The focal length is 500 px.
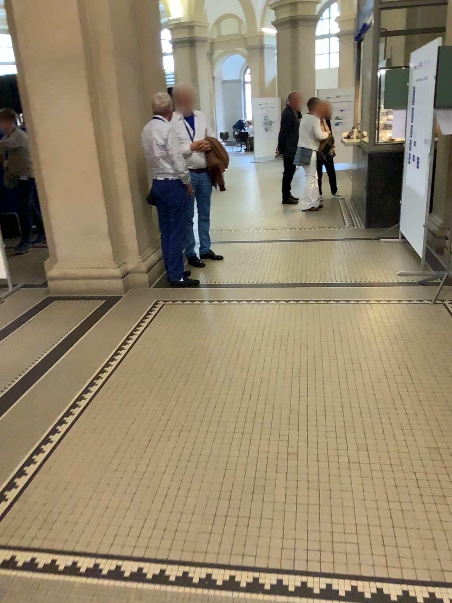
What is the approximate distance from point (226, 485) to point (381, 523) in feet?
2.06

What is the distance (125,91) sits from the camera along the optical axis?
4.32 metres

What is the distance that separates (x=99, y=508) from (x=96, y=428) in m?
0.58

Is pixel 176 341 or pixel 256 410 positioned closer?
pixel 256 410

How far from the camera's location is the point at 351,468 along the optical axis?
2.15 meters

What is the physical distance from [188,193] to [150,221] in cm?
68

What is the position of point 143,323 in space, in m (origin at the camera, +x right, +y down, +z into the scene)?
(-0.64, 0.18, 3.86)

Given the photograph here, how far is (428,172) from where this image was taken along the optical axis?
4.40 m

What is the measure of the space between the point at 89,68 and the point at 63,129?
0.53 metres

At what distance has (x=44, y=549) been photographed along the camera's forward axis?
183cm

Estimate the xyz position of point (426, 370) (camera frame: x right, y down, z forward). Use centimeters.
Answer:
(116, 41, 291)

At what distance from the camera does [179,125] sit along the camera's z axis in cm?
438

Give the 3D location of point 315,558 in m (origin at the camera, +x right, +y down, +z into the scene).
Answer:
(0.31, 0.89, 1.73)

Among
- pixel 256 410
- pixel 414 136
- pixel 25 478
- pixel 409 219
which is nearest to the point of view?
pixel 25 478

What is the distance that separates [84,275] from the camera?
4574 millimetres

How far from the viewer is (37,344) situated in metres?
3.61

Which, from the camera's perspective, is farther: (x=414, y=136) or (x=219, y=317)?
(x=414, y=136)

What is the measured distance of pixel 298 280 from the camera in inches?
181

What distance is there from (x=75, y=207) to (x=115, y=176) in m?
0.44

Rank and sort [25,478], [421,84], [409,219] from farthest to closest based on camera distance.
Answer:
1. [409,219]
2. [421,84]
3. [25,478]

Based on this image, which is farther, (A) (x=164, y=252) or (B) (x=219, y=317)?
(A) (x=164, y=252)

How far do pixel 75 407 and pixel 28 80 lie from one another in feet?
9.17

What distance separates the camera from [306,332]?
3529 mm
